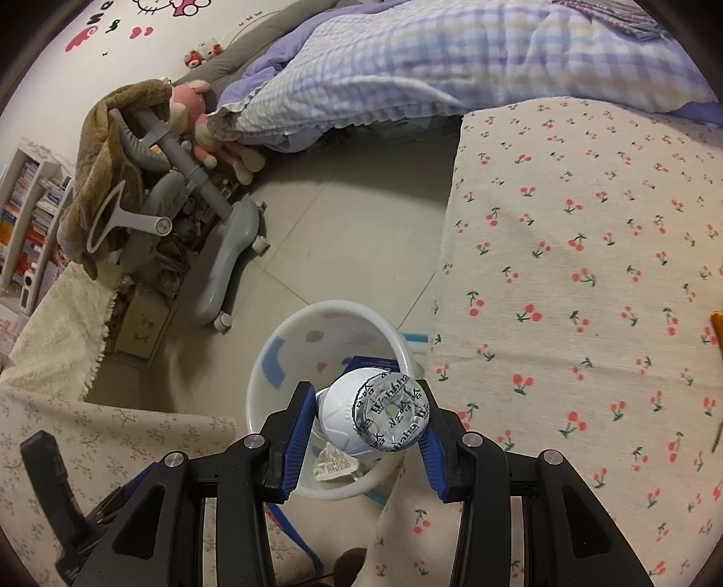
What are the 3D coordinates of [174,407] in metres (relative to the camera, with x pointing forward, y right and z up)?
(0.992, -0.846, -0.396)

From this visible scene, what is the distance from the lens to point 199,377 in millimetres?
938

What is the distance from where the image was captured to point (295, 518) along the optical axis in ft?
1.718

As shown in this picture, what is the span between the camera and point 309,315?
28.2 cm

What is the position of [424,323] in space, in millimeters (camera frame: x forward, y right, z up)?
(554, 123, -9)

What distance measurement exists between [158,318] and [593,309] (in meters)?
1.750

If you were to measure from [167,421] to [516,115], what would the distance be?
765 millimetres

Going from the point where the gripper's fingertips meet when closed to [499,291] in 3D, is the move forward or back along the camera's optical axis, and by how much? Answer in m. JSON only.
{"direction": "forward", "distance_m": 0.048}

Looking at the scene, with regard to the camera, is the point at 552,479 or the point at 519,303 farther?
the point at 519,303

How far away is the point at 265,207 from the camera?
1.151 meters

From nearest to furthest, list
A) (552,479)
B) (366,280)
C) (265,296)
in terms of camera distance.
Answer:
(552,479) < (366,280) < (265,296)

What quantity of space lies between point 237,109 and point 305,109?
1.614 feet

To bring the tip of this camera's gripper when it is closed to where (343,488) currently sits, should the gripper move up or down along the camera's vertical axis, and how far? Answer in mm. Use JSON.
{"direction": "down", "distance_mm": 98}

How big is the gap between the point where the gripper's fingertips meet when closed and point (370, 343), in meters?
0.211

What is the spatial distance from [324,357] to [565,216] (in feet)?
1.005

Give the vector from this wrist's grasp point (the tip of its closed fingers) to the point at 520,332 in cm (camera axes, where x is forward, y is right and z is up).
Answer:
(2.9, 9.9, 2.8)

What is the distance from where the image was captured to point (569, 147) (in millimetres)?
170

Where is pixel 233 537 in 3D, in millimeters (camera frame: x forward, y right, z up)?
(39, -26, -44)

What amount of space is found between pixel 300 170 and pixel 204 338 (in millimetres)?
848

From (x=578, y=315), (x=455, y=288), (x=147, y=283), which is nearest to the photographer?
(x=578, y=315)

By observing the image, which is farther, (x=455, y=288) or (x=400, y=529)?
(x=455, y=288)

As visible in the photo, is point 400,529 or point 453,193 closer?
point 400,529

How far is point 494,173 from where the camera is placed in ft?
0.704

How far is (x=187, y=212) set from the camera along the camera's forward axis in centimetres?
130.2

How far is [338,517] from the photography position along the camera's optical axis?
479mm

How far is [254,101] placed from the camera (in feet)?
2.473

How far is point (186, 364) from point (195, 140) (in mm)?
1096
